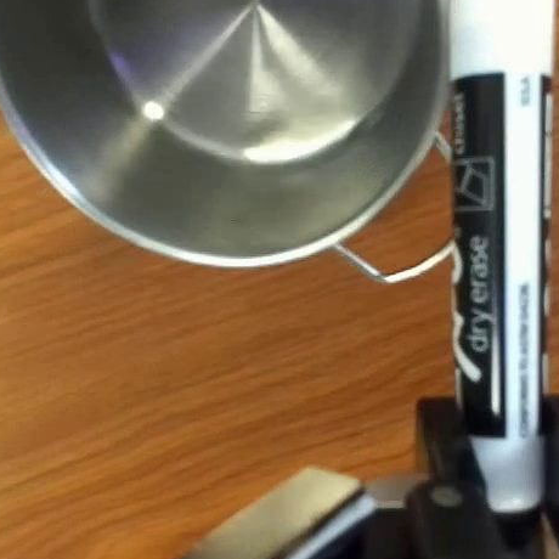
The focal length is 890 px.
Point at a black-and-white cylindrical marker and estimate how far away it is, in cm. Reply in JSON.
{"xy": [506, 9], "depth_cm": 14.4}
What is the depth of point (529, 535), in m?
0.17
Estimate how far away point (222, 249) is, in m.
0.21
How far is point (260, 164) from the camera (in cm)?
26.1
